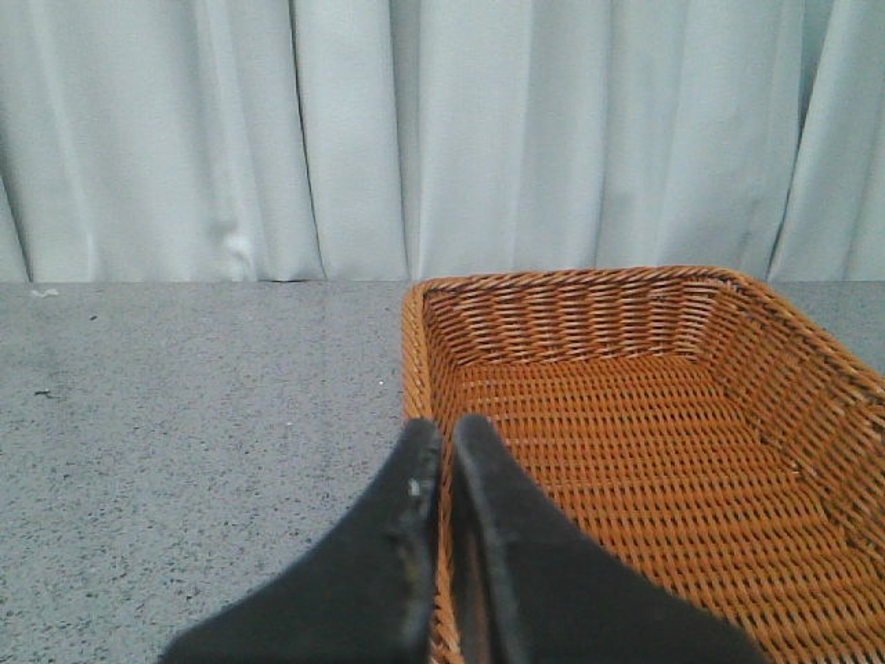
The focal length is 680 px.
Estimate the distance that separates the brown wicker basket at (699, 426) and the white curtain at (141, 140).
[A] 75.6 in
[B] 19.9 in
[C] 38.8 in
[B]

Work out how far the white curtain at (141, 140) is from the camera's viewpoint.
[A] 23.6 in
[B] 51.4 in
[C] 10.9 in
[A]

